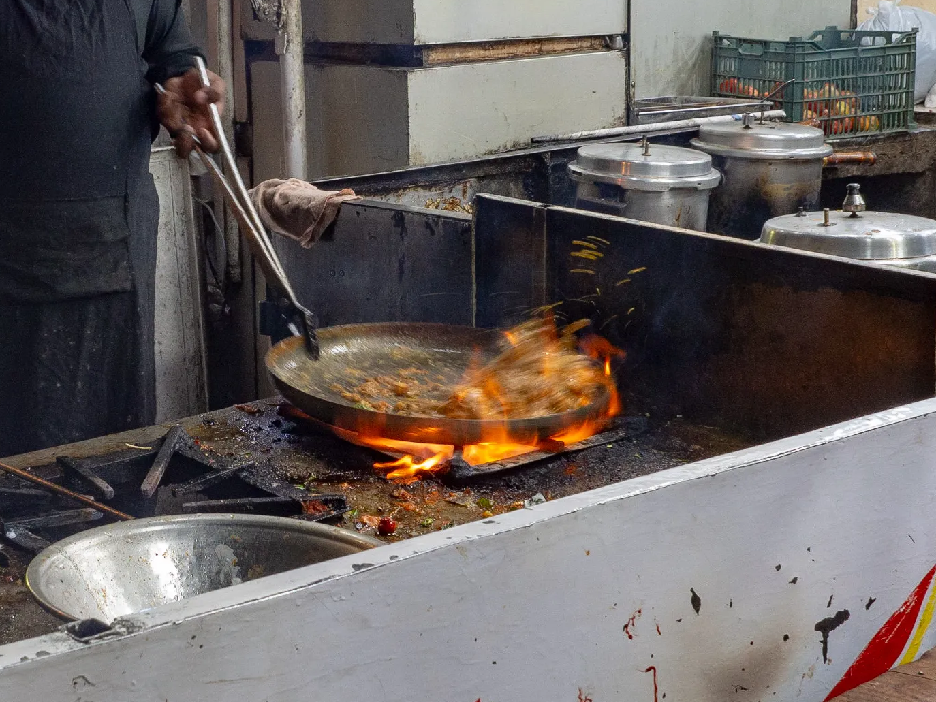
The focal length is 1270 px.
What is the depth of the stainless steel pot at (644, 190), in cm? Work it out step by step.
Edges: (569, 164), (710, 192)
Real size ≈ 33.0 cm
Size in pixels = √((710 - 569)² + (192 - 164)²) = 144 px
Depth = focal length · real size / size in pixels = 1270 · 33.0 / 144 = 291.0 cm
